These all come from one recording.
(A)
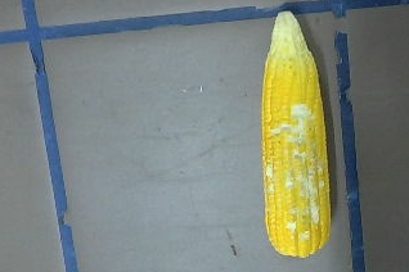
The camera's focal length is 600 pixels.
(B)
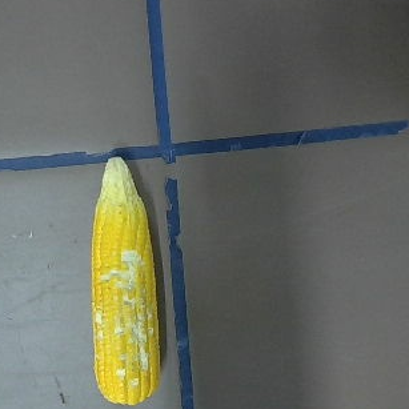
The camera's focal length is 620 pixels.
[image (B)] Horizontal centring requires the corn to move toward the right.
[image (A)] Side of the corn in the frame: right.
